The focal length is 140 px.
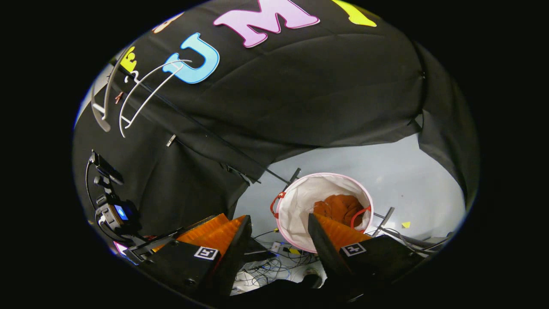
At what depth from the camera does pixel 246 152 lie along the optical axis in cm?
107.8

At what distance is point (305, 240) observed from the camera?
439 millimetres

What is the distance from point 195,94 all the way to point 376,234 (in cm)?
138.2

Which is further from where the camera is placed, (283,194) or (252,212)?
(252,212)

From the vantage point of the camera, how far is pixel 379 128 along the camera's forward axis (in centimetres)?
67.3

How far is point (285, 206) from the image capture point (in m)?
0.578

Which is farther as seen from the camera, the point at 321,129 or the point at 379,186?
the point at 321,129

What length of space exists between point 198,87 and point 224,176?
88.7cm

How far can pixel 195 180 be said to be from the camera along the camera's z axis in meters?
1.045

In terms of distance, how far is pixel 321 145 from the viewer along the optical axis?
1.059 metres

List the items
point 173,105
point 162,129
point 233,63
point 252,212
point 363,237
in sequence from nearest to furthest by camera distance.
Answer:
point 363,237 < point 173,105 < point 233,63 < point 162,129 < point 252,212

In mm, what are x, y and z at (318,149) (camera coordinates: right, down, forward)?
(364, -86, 1144)

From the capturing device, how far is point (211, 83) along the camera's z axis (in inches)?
25.09

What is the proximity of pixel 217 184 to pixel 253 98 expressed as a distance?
3.039 ft

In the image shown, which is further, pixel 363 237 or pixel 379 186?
pixel 379 186

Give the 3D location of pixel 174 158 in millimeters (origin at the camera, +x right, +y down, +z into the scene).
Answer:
(-768, 2, 834)

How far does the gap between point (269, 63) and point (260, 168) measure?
1.034 meters

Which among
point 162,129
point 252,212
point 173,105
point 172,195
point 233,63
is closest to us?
point 173,105

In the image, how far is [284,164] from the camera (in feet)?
4.244

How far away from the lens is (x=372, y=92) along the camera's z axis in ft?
1.593

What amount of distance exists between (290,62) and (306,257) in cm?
120.8

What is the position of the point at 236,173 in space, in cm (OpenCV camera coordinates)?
(-37.8, 16.6, 127.3)

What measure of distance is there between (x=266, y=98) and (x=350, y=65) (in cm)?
51.3
